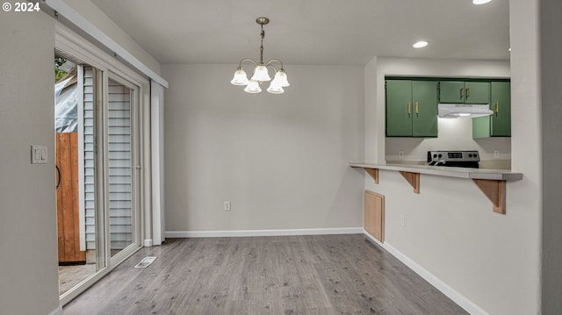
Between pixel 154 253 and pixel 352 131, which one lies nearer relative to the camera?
pixel 154 253

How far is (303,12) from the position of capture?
7.95ft

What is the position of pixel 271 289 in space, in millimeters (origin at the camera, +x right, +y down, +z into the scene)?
(-78, 1118, 2324)

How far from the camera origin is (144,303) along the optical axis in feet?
6.94

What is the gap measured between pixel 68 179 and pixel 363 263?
2.90 meters

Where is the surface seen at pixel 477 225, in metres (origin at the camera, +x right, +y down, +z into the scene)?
(1.37, 0.47, 1.91)

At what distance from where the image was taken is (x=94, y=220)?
8.25 ft

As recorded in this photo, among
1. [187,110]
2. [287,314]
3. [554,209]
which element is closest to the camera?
[554,209]

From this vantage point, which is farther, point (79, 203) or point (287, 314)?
point (79, 203)

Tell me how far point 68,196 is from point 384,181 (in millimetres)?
3276

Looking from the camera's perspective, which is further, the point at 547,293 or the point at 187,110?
the point at 187,110

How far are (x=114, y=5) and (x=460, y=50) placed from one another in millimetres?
3712

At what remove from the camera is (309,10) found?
2395mm

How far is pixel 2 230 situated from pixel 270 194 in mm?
2740

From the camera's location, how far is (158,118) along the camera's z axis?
3.46 m

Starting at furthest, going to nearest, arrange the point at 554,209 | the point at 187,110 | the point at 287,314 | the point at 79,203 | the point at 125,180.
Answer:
the point at 187,110
the point at 125,180
the point at 79,203
the point at 287,314
the point at 554,209

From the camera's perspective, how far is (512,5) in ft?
5.34

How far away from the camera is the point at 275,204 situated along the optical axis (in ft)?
12.7

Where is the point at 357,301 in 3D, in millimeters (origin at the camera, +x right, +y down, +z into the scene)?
(597, 1118, 2125)

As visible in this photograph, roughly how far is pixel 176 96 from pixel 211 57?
74 centimetres

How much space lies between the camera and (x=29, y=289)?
1.65 metres

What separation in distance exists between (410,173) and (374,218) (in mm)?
1077

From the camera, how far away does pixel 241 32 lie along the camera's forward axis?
279 centimetres
